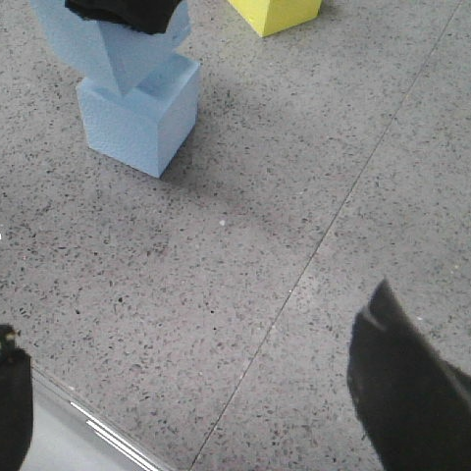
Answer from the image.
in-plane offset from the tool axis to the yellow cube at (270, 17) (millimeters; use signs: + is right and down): [+73, -90]
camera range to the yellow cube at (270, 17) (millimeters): 407
